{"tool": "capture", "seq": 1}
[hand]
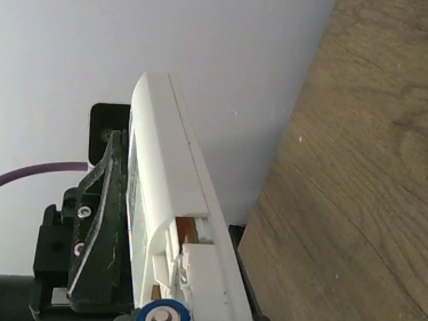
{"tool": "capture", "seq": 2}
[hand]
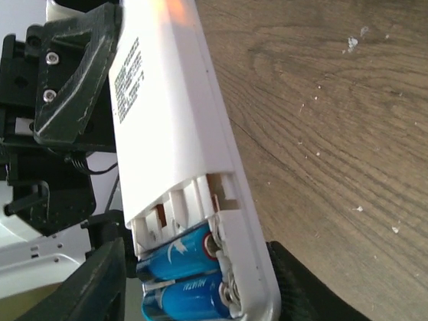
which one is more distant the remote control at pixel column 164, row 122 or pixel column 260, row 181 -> pixel column 260, row 181
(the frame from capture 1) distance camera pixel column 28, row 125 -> approximately 0.602 m
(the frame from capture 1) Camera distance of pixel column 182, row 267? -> approximately 0.099 m
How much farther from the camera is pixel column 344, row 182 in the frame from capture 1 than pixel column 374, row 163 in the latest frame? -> 0.166 m
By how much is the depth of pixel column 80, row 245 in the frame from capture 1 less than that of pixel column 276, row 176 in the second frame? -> 0.154 m
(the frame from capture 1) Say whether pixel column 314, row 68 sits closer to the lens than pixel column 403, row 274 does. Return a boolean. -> false
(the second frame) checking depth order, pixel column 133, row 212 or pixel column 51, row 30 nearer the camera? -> pixel column 133, row 212
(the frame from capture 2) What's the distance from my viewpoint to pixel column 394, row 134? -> approximately 0.266 m
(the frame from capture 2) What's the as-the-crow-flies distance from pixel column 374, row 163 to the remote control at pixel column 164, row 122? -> approximately 0.251 m
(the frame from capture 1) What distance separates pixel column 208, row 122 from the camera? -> approximately 0.645 m
